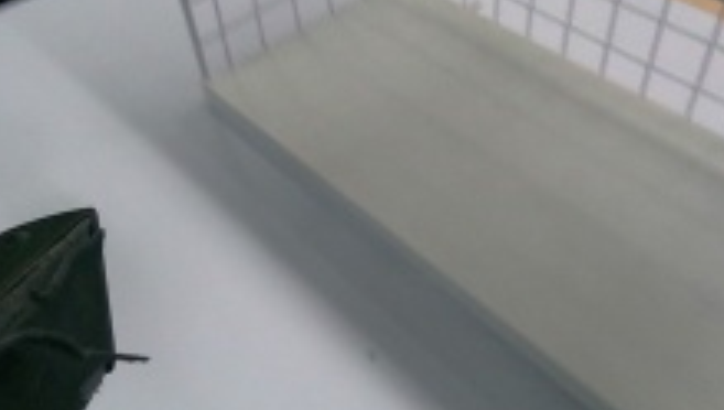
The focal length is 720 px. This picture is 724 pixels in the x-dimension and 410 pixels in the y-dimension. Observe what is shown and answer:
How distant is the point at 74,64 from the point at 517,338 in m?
0.323

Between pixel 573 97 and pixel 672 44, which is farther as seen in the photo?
pixel 672 44

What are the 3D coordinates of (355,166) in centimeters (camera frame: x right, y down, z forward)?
(-0.3, -1.8, 34.4)

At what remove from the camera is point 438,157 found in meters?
0.344

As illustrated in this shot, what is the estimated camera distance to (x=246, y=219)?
1.141 feet

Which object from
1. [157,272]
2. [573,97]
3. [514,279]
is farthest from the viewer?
[573,97]

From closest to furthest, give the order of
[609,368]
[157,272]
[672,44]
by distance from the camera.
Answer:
[609,368] → [157,272] → [672,44]

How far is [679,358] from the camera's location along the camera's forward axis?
264mm

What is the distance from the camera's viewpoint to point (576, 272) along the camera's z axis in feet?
0.962

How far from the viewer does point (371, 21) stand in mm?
427

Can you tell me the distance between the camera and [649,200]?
1.037ft

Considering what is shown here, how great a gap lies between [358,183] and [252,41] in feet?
0.509

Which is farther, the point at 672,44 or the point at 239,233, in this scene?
the point at 672,44

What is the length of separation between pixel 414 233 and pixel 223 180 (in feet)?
0.363

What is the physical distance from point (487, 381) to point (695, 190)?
0.431 ft

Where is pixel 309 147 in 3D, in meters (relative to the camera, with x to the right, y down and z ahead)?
(-0.026, -0.029, 0.356)

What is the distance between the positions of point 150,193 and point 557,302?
0.677ft

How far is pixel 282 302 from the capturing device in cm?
31.5

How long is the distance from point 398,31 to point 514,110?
9.5cm

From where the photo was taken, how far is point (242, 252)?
0.335m

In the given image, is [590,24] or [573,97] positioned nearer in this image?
[573,97]

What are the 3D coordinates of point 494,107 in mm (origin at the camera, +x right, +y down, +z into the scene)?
(68, -50, 366)

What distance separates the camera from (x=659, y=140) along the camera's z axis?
13.41 inches
